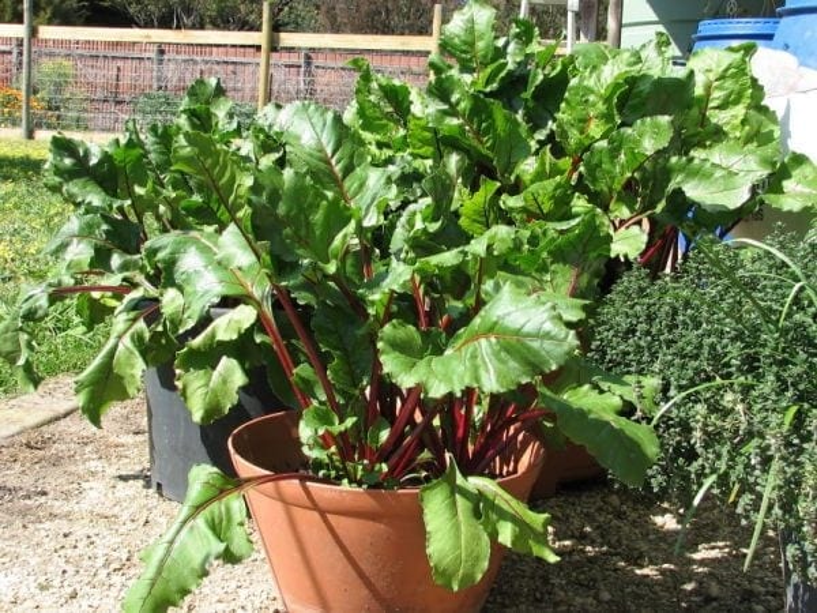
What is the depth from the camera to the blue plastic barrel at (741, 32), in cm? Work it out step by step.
Opposite edges: (693, 35), (777, 29)
Actual size across the line of sight ≈ 34.8 cm
Apparent size = √((777 - 693)² + (35 - 29)²) = 84 px
Focal length ≈ 1040 px
Depth = focal length · actual size / apparent size = 1040 · 34.8 / 84 = 430.9 cm
